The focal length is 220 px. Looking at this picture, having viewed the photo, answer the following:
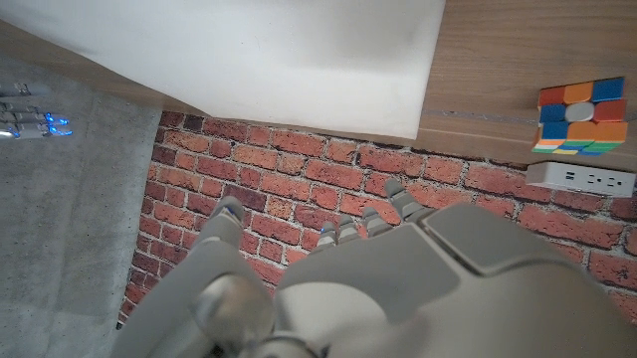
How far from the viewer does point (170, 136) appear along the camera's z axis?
87.8 centimetres

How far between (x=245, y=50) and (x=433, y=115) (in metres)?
0.309

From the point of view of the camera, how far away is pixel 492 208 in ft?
1.857

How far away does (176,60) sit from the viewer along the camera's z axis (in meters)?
0.351

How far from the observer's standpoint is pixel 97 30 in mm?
310

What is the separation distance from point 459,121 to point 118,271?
1290mm

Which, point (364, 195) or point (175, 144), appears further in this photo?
point (175, 144)

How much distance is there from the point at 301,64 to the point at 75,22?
31.5 cm

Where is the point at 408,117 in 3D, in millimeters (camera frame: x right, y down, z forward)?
(160, -103, 371)

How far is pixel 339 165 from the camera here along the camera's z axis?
2.226 ft

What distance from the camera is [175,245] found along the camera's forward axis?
0.856 m

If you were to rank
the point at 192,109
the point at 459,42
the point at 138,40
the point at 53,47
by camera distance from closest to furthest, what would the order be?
the point at 459,42
the point at 138,40
the point at 53,47
the point at 192,109

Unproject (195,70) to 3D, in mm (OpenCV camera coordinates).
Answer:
(-198, -177, 371)

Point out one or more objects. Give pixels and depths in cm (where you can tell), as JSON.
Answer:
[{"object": "power strip", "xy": [583, 179]}, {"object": "memory foam", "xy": [258, 55], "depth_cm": 28.0}, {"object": "cube toy", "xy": [579, 118]}]

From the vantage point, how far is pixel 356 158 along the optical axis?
2.180 feet

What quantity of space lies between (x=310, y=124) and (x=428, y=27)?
389 mm

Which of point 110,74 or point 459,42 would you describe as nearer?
point 459,42

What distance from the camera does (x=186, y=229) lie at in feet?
2.763
